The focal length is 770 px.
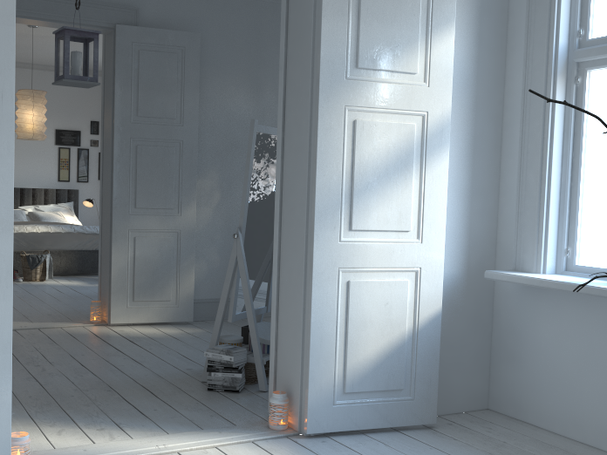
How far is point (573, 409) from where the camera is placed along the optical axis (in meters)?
3.61

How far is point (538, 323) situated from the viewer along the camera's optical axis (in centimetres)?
379

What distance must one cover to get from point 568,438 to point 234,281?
6.19 ft

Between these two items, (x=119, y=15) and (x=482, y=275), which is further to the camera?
(x=119, y=15)

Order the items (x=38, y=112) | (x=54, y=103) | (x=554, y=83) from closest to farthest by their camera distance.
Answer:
1. (x=554, y=83)
2. (x=38, y=112)
3. (x=54, y=103)

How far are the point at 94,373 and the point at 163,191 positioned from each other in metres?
2.01

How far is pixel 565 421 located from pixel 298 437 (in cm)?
126

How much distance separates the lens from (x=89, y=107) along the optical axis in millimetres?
11469

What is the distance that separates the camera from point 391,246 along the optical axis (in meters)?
3.54

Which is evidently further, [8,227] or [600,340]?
[600,340]

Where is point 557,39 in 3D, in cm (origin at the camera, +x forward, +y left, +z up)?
(366, -118, 88)

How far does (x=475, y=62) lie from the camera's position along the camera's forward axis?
3901mm

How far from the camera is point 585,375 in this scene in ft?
11.7

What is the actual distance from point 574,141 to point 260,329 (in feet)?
6.43

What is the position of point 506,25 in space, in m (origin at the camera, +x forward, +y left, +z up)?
(3.99, -1.03, 1.03)

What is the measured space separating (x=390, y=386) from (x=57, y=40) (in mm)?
2853

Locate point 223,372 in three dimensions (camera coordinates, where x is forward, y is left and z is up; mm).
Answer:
(4189, 435, -792)

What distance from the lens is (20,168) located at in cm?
1101

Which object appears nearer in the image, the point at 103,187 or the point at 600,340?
the point at 600,340

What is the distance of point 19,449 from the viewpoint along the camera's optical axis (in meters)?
2.93

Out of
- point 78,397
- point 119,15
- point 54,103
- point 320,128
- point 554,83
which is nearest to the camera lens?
point 320,128

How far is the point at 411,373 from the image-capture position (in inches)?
143

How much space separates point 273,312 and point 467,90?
4.79 feet
